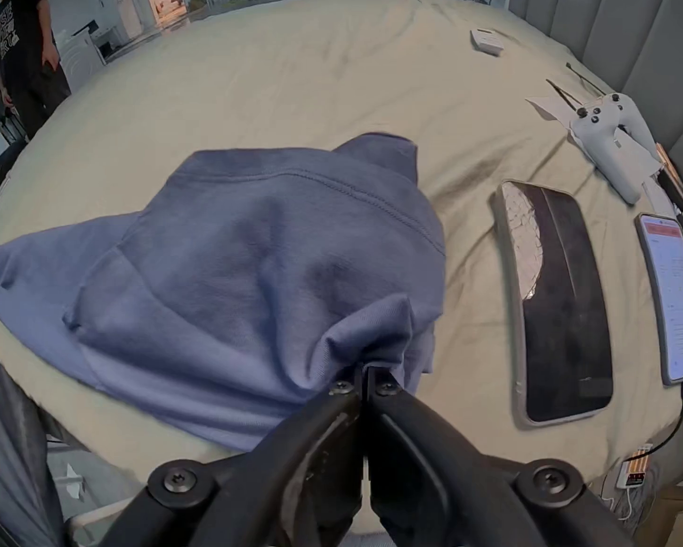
Operator: What is the distance between the camera and the spot at pixel (239, 52)?
Robot: About 32.3 cm.
Operator: Which is farther out, the spot at pixel (268, 129) or the spot at pixel (168, 277)?
Robot: The spot at pixel (268, 129).
Operator: I wonder if the spot at pixel (269, 398) is further away from the camera than the spot at pixel (398, 33).
Robot: No.
